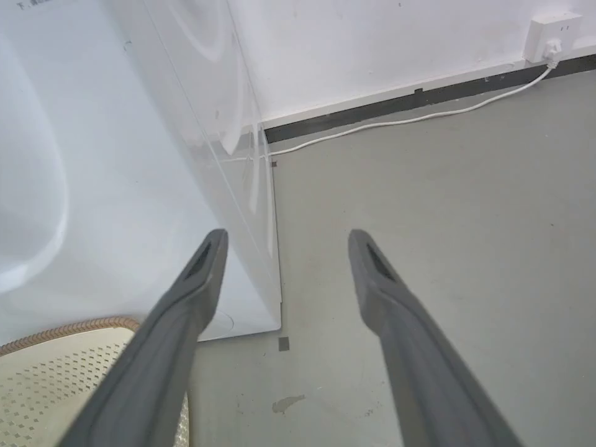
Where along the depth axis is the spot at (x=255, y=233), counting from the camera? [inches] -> 15 inches
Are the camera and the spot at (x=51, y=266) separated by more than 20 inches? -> no
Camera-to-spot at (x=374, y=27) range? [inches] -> 25 inches
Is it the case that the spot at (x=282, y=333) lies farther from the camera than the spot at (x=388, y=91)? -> no
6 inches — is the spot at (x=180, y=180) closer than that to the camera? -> no
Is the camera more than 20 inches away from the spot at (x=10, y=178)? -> no
